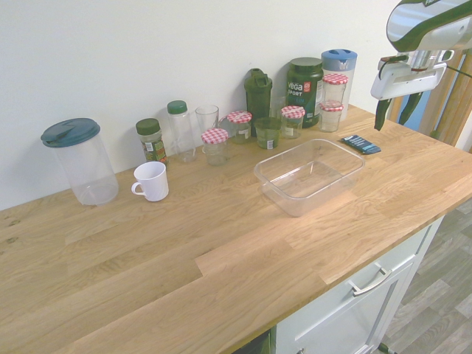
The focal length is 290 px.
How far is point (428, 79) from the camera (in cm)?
72.3
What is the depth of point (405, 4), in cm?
53.6
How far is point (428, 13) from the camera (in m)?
0.490
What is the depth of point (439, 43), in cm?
55.0
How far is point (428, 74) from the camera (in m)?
0.719
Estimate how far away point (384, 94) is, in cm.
69.5
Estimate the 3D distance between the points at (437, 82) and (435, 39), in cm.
24.9
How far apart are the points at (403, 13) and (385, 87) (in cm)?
17.7
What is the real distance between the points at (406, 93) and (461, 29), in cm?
20.4
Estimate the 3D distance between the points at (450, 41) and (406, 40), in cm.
8.4
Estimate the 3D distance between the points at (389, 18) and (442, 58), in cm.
20.7
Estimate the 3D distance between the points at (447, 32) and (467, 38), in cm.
4.6
